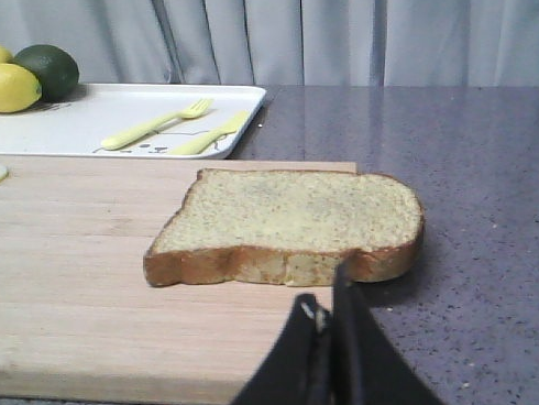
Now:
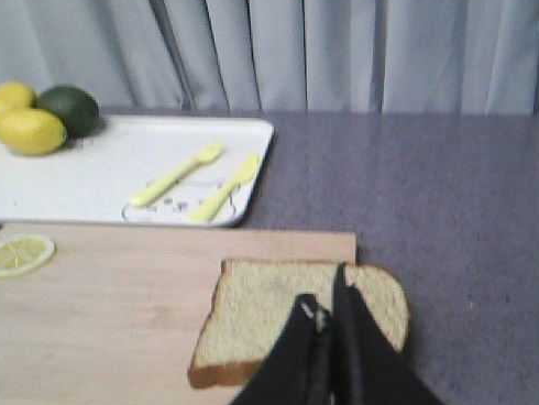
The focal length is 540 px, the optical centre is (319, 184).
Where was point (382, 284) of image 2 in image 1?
[388, 188]
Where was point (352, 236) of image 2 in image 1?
[352, 163]
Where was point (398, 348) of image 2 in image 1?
[410, 238]
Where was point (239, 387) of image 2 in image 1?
[209, 287]
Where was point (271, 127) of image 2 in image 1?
[263, 91]
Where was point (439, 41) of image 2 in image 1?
[444, 5]
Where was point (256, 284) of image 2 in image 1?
[237, 190]
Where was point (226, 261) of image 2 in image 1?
[202, 171]
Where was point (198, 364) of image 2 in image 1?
[158, 251]
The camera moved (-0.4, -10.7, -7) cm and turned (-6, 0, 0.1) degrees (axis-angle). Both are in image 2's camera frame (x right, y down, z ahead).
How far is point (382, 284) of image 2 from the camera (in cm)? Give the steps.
In image 1: (388, 188)
Lens distortion: small
Corrected for the turn = (388, 188) rotated by (6, 0, -0.1) degrees = (388, 131)
Parallax in y = 131 − 284 = -153 px
Pixels from centre = 131 − 184 = -53 px
Depth = (focal length × move down − pixels from centre × move ahead) ÷ parallax = (540 × (-10.7) − (-53) × (-7)) ÷ (-153) = (-5778 − 371) ÷ (-153) = -6149 ÷ (-153) = 40.2 cm
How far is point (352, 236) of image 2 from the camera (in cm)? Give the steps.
In image 1: (352, 163)
Lens distortion: small
Corrected for the turn = (352, 163) rotated by (6, 0, -0.1) degrees = (352, 106)
Parallax in y = 106 − 236 = -130 px
Pixels from centre = 106 − 184 = -78 px
Depth = (focal length × move down − pixels from centre × move ahead) ÷ parallax = (540 × (-10.7) − (-78) × (-7)) ÷ (-130) = (-5778 − 546) ÷ (-130) = -6324 ÷ (-130) = 48.6 cm
